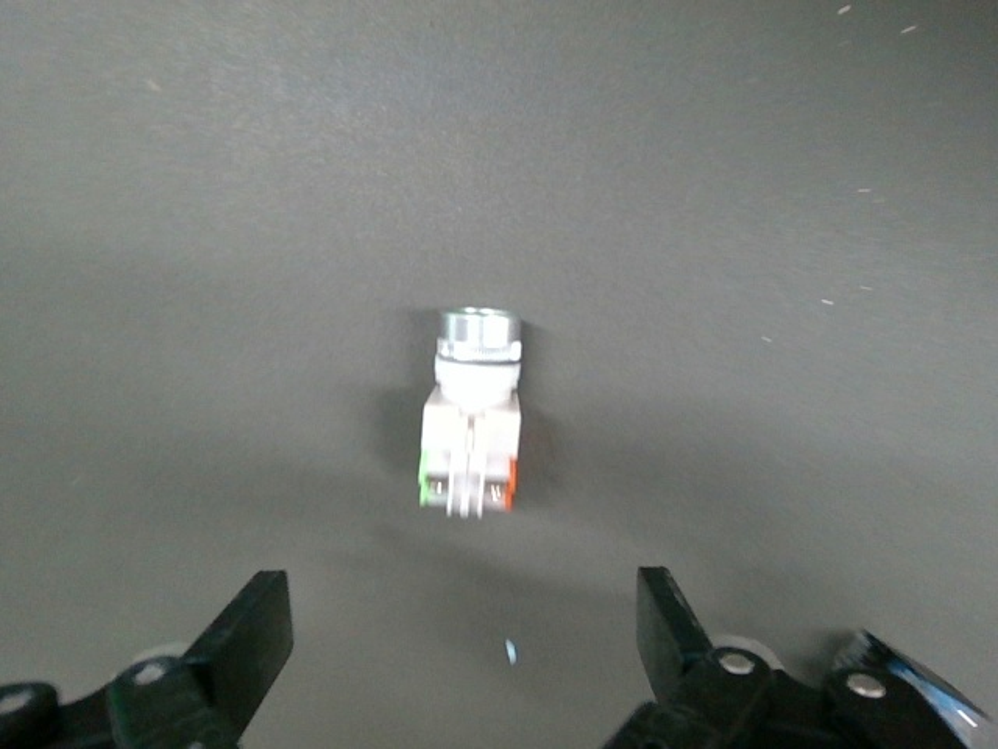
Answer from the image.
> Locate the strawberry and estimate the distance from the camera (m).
This photo doesn't show any strawberry.
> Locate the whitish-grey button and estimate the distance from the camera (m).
(x=471, y=422), 0.188 metres
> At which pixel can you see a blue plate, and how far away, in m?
I can't tell, because I don't see any blue plate.
